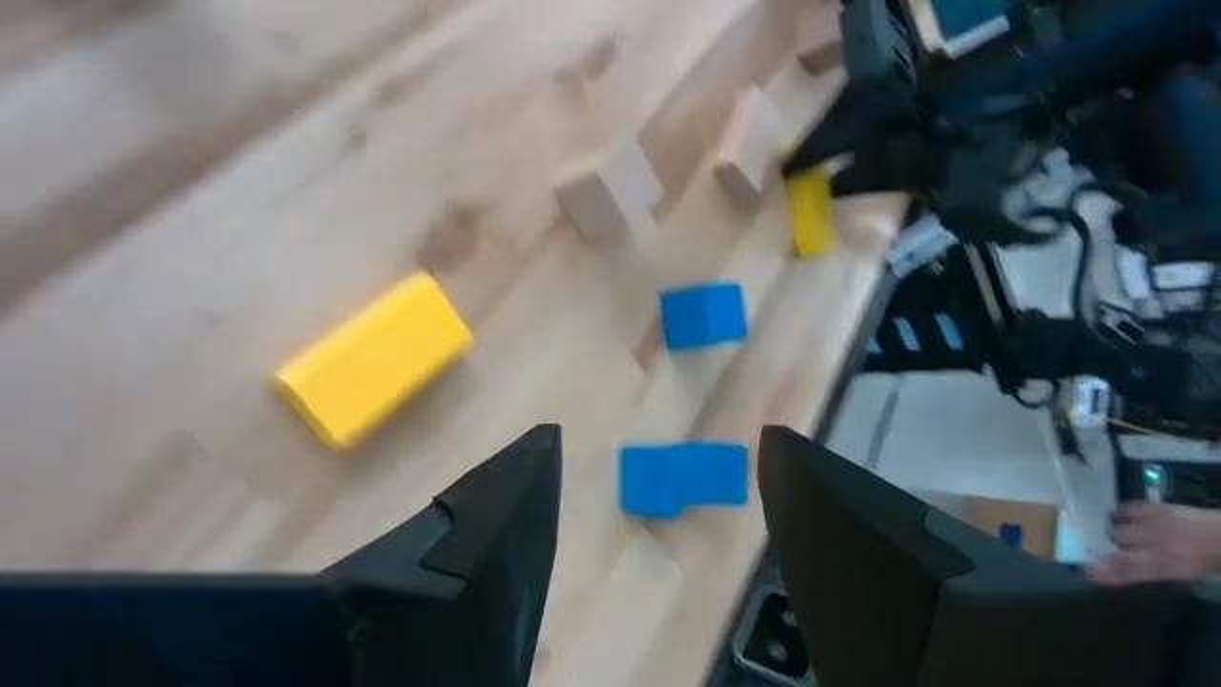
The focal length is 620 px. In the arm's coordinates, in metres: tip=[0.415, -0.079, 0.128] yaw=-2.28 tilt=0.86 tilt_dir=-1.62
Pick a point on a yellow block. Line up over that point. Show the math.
Yellow block: pixel (346, 382)
Where the gripper would land: (366, 445)
Gap right in the image ≈ -0.013 m
Gap up in the image ≈ 0.020 m
Image right, in the arm's axes = (cos(yaw), sin(yaw)) = (cos(-2.28), sin(-2.28)) = (-0.651, -0.759)
Image up, in the arm's axes = (-sin(yaw), cos(yaw)) = (0.759, -0.651)
Move = gap right × image right + gap up × image up = -0.013 × (-0.651, -0.759) + 0.020 × (0.759, -0.651) = (0.024, -0.003) m
New position = tip + move = (0.415, -0.079) + (0.024, -0.003) = (0.439, -0.082) m
Distance to move = √(0.024² + (-0.003)²) = 0.024 m
Lined up to begin with (within 0.02 m)? 0.024 ≥ 0.02, so no
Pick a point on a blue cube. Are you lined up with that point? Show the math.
Blue cube: pixel (706, 306)
Where the gripper would land: (366, 445)
Gap right in the image ≈ 0.150 m
Gap up in the image ≈ 0.066 m
Image right, in the arm's axes = (cos(yaw), sin(yaw)) = (cos(-2.28), sin(-2.28)) = (-0.651, -0.759)
Image up, in the arm's axes = (-sin(yaw), cos(yaw)) = (0.759, -0.651)
Move = gap right × image right + gap up × image up = 0.150 × (-0.651, -0.759) + 0.066 × (0.759, -0.651) = (-0.048, -0.157) m
New position = tip + move = (0.415, -0.079) + (-0.048, -0.157) = (0.367, -0.236) m
Distance to move = √((-0.048)² + (-0.157)²) = 0.164 m
Lined up (within 0.02 m)? 0.164 ≥ 0.02, so no
